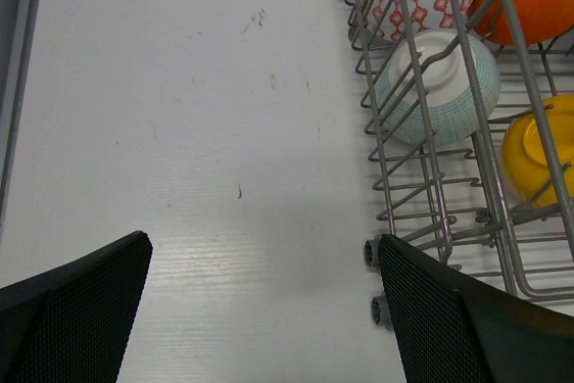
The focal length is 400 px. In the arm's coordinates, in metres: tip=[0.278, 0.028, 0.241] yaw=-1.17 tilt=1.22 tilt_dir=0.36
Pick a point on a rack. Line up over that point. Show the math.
Rack: pixel (444, 217)
Spot straight below the gripper: (247, 295)
Gap right in the image: about 0.119 m
Gap up in the image: about 0.038 m
Image right, in the arm's axes = (cos(yaw), sin(yaw)) = (cos(-1.17), sin(-1.17)) = (0.390, -0.921)
Image up, in the arm's axes = (-sin(yaw), cos(yaw)) = (0.921, 0.390)
Move = gap right * image right + gap up * image up = 0.119 * (0.390, -0.921) + 0.038 * (0.921, 0.390) = (0.081, -0.095) m
Goal = tip + move = (0.278, 0.028) + (0.081, -0.095) = (0.359, -0.067) m
Length of the move = sqrt(0.081^2 + (-0.095)^2) = 0.125 m
Lined up before the move (within 0.02 m)? 0.125 >= 0.02, so no
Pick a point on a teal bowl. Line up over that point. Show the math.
Teal bowl: pixel (453, 114)
Spot straight below the gripper: (247, 295)
Gap right in the image: about 0.165 m
Gap up in the image: about 0.142 m
Image right, in the arm's axes = (cos(yaw), sin(yaw)) = (cos(-1.17), sin(-1.17)) = (0.390, -0.921)
Image up, in the arm's axes = (-sin(yaw), cos(yaw)) = (0.921, 0.390)
Move = gap right * image right + gap up * image up = 0.165 * (0.390, -0.921) + 0.142 * (0.921, 0.390) = (0.195, -0.097) m
Goal = tip + move = (0.278, 0.028) + (0.195, -0.097) = (0.473, -0.069) m
Length of the move = sqrt(0.195^2 + (-0.097)^2) = 0.218 m
Lined up before the move (within 0.02 m)? 0.218 >= 0.02, so no
